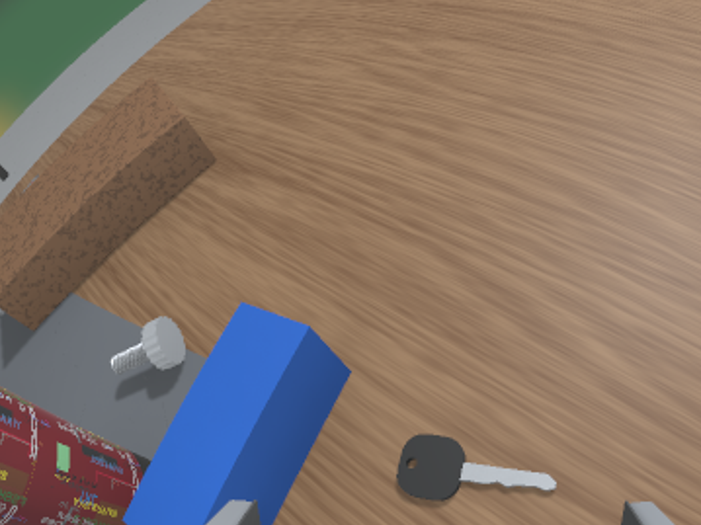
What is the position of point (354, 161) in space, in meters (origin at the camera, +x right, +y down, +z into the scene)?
(0.001, -0.055, 0.279)

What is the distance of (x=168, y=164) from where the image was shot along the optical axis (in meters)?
0.316

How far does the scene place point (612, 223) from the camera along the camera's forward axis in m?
0.197

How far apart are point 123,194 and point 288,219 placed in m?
0.119

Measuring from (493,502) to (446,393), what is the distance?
0.044 m

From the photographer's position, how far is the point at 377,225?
244mm

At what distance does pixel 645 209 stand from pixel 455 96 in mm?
129

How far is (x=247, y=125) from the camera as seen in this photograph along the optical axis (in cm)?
34.5

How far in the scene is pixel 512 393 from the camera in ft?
0.566

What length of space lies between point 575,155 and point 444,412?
0.136m

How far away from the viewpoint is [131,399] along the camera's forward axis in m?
0.242

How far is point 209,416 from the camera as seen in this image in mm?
169

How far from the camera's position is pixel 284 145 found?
0.313 meters

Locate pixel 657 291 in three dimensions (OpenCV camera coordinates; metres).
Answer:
(0.115, 0.008, 0.173)
